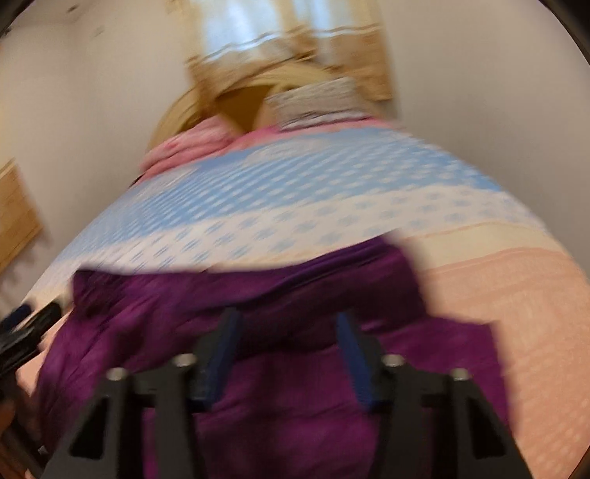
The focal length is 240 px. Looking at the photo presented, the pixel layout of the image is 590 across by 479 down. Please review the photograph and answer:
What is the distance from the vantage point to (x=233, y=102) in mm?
1480

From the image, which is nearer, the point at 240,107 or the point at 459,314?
the point at 459,314

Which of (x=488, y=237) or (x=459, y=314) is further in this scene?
(x=488, y=237)

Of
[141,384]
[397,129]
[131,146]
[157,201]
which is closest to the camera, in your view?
[141,384]

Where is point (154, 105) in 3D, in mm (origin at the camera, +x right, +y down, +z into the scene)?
(-1115, -1109, 1470)

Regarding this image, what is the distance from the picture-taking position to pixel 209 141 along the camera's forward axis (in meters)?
1.270

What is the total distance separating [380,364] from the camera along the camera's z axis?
7.1 cm

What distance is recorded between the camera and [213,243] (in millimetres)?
428

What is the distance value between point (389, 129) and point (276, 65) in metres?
0.954

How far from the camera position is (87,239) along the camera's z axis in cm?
67.4

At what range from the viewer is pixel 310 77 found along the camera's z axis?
1.372 metres

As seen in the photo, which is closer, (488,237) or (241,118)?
(488,237)

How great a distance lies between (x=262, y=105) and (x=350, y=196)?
1.387 metres

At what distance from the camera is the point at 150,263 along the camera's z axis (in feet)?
1.378

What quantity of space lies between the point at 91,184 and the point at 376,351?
247.2cm

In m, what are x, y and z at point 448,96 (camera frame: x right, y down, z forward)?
(1.168, -1.105, 1.296)

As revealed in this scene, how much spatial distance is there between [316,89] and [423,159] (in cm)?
107.2

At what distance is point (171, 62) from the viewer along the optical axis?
1.281 meters

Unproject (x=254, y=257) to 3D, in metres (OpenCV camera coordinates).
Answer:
(-0.062, 0.028, 0.366)

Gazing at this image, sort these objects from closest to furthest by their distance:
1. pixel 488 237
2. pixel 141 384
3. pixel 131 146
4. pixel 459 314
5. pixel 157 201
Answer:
pixel 141 384, pixel 459 314, pixel 488 237, pixel 157 201, pixel 131 146

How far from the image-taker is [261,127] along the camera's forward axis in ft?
5.224

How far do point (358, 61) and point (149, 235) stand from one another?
1.703 metres

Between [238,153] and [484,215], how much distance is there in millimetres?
1003
